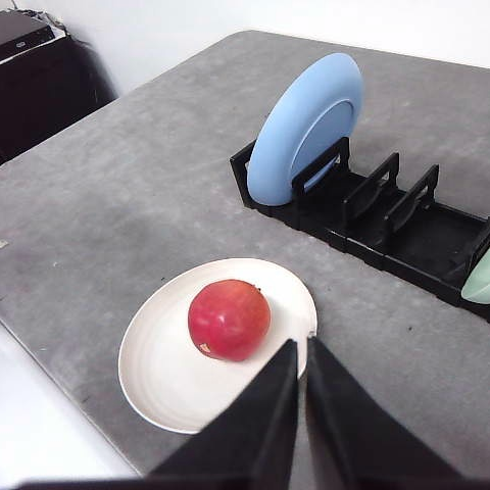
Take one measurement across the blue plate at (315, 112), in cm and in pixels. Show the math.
True size ≈ 18.4 cm
Edges: (248, 190), (357, 67)
Size in the image = √((357 - 248)² + (190 - 67)²) = 164 px
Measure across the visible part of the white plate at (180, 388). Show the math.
True size ≈ 20.4 cm
Edges: (122, 389), (306, 289)
Size in the image = √((306 - 122)² + (389 - 289)²) = 209 px
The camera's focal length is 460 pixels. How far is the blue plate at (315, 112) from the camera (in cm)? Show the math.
Depth = focal length × true size / size in the image = 460 × 18.4 / 164 = 51.6 cm
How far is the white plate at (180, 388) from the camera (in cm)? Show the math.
Depth = focal length × true size / size in the image = 460 × 20.4 / 209 = 44.9 cm
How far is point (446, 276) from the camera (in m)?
0.473
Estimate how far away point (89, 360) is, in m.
0.496
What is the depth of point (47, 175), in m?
0.775
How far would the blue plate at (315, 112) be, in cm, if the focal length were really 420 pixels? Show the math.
Depth = focal length × true size / size in the image = 420 × 18.4 / 164 = 47.1 cm
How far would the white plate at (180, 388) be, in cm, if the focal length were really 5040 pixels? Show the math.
Depth = focal length × true size / size in the image = 5040 × 20.4 / 209 = 491.9 cm
